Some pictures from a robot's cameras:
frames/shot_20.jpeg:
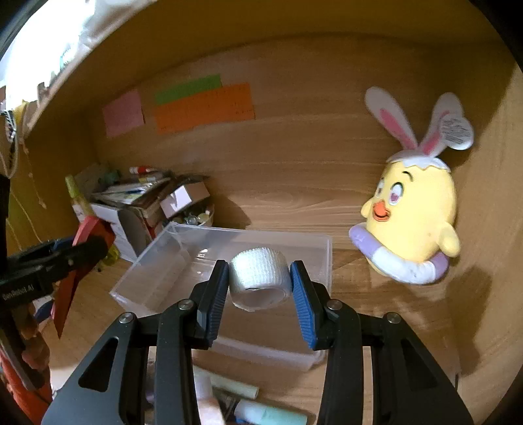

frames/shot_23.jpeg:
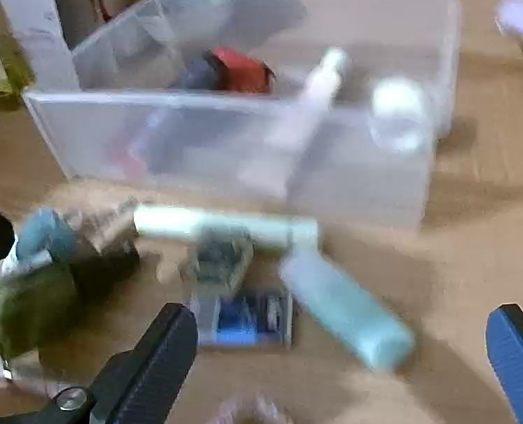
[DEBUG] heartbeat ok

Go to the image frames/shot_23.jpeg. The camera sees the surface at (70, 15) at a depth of 354 mm.
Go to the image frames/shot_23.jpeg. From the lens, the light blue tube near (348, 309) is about 178 mm away.
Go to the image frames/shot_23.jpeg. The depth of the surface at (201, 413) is 173 mm.
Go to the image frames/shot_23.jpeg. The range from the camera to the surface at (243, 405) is 169 mm.
